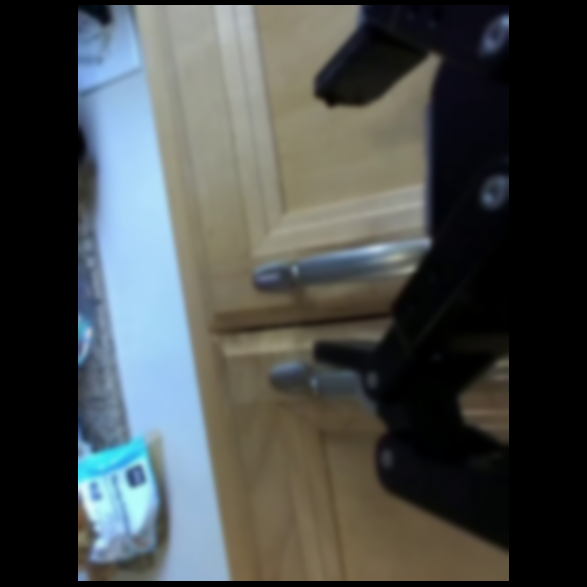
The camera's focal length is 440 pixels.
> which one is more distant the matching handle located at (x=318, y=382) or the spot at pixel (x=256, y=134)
the spot at pixel (x=256, y=134)
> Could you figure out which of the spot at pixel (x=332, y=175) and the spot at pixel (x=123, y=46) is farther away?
the spot at pixel (x=123, y=46)
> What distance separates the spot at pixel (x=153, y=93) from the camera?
0.262 meters
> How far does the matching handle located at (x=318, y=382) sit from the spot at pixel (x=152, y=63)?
0.204 meters
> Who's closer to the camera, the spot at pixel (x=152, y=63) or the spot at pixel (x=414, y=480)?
the spot at pixel (x=414, y=480)
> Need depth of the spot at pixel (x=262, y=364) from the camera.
0.237 meters
